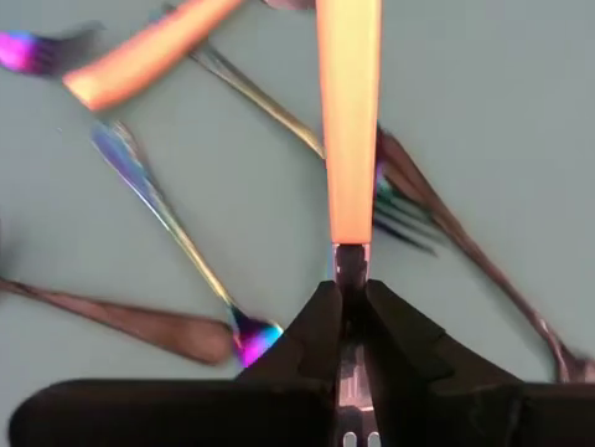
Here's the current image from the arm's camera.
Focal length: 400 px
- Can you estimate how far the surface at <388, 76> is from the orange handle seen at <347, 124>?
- I'd say 169 mm.
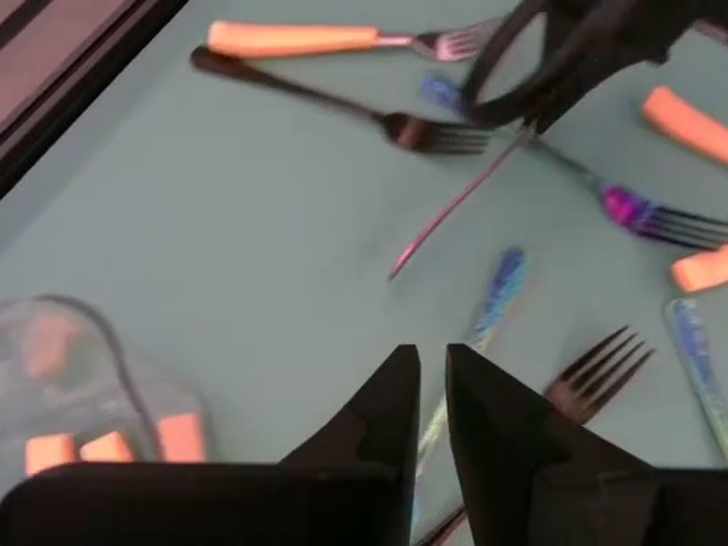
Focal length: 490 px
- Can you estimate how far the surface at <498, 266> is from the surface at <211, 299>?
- I'd say 164 mm.
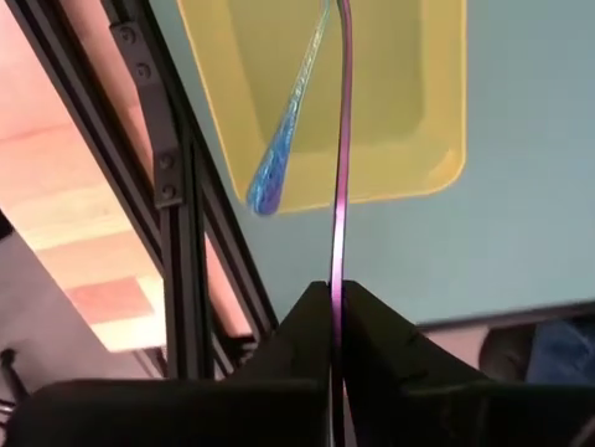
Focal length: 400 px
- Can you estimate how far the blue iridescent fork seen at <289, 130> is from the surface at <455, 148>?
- I'd say 92 mm.
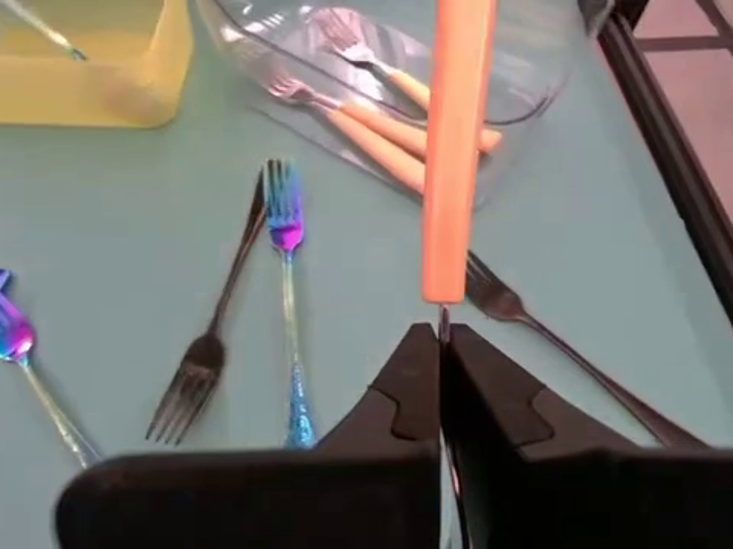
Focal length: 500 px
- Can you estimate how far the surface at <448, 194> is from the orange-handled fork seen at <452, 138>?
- I'd say 10 mm.
